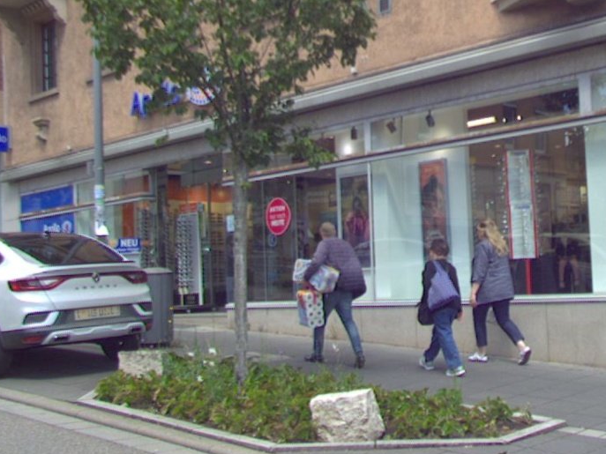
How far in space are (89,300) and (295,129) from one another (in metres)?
3.31

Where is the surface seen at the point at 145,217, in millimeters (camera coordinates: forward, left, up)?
(17822, 2979, 185)

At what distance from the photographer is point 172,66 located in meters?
8.55

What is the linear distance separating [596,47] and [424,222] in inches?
141

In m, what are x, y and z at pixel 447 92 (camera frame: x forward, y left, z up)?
(11.02, -1.85, 1.67)

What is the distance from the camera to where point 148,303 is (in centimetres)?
1066

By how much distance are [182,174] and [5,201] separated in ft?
26.9

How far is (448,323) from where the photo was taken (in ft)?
30.1

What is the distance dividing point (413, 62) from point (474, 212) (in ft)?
6.84

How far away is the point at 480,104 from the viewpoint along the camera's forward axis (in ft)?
37.0

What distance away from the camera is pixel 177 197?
63.3 feet

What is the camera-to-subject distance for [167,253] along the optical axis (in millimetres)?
19063

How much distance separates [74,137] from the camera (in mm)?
18325

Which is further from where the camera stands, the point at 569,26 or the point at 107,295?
the point at 107,295

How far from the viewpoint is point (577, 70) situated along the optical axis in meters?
9.60

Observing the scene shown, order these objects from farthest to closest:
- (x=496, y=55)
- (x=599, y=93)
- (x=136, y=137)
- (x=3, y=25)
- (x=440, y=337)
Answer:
1. (x=3, y=25)
2. (x=136, y=137)
3. (x=599, y=93)
4. (x=496, y=55)
5. (x=440, y=337)

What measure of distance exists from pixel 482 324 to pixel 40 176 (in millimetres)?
12037

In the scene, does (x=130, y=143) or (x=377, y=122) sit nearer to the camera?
(x=377, y=122)

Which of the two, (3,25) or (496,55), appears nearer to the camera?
(496,55)

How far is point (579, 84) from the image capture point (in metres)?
10.1

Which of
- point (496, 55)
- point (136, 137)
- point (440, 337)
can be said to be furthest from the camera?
point (136, 137)

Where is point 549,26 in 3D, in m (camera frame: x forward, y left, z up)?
(9.70, -2.82, 2.22)

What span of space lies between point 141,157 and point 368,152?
16.8 ft
